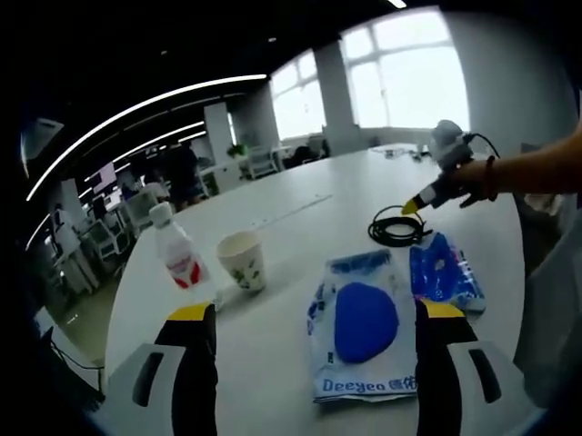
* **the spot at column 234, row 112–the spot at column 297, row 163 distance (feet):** 14.4
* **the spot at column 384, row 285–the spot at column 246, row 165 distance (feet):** 10.8
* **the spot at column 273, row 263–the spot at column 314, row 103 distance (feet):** 11.8
